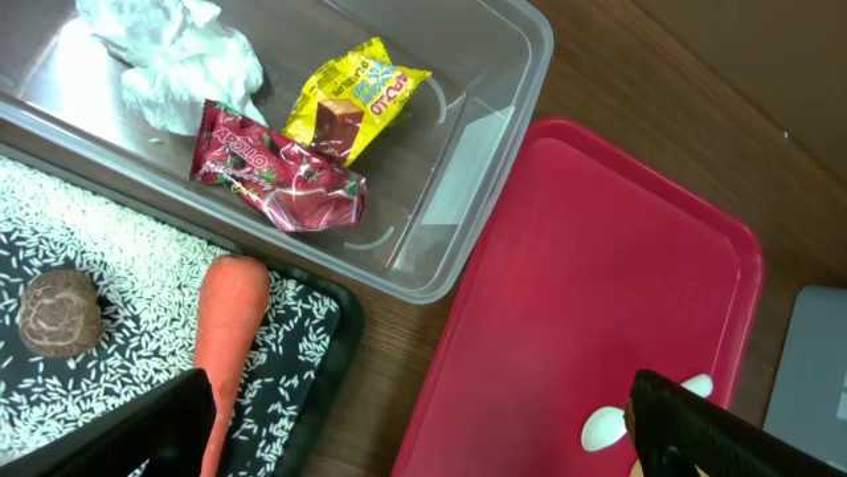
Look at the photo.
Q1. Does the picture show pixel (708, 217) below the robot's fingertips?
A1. no

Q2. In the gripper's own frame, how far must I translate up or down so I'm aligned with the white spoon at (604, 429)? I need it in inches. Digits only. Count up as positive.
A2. -9.0

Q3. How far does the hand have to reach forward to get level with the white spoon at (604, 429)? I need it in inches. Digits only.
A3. 7.1

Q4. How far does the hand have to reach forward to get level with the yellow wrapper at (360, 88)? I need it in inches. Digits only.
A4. 8.7

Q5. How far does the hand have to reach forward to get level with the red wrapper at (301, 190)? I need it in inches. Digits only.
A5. 7.0

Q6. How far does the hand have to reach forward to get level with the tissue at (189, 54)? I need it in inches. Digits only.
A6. 7.7

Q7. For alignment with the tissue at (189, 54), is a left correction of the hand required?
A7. yes

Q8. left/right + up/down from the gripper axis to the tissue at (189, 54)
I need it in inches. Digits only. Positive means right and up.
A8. (-5.3, 2.4)

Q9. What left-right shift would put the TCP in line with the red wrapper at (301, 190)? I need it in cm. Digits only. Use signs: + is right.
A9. -7.4

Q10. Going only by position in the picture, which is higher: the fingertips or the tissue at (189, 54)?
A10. the tissue at (189, 54)

